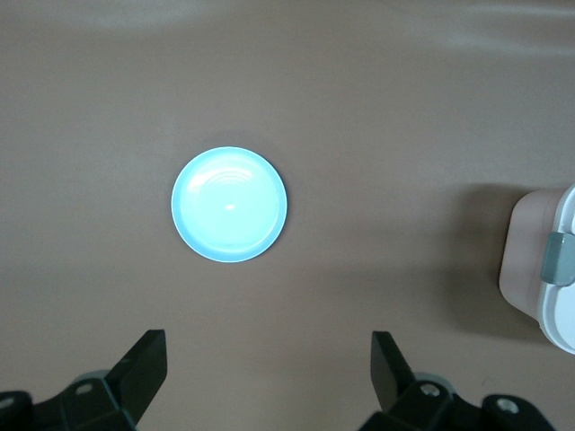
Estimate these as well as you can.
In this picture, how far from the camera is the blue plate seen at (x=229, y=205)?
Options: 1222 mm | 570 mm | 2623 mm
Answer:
570 mm
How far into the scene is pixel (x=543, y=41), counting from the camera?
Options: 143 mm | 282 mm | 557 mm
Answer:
557 mm
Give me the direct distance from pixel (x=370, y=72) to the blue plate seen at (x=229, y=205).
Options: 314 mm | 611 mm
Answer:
314 mm
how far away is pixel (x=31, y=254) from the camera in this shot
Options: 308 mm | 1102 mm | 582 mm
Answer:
582 mm
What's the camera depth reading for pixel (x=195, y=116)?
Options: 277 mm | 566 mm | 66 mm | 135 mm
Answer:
566 mm
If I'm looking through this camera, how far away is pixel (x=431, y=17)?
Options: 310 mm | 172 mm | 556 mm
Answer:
556 mm
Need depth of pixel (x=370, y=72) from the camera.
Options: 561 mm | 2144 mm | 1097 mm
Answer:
561 mm
